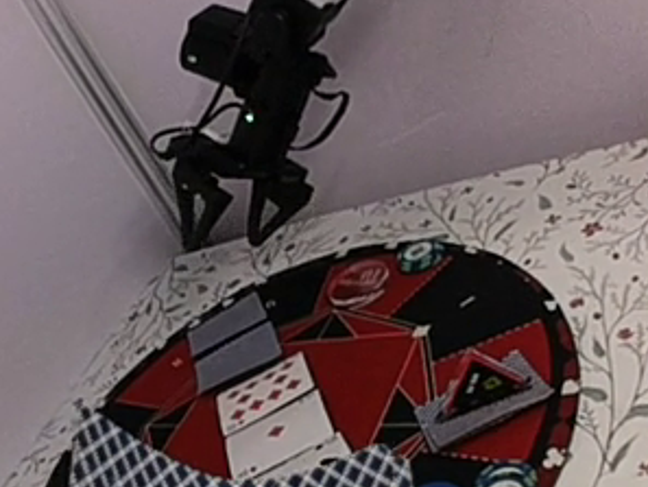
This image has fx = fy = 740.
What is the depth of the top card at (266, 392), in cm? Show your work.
True size ~ 8.5 cm
Edges: (220, 417), (309, 370)
Size in pixels = sqrt((309 - 220)**2 + (417 - 370)**2) = 101 px
Distance from the camera = focal length * true size / size in pixels = 740 * 8.5 / 101 = 62.3 cm
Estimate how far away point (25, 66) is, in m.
0.828
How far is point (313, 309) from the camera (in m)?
0.693
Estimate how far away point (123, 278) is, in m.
0.922
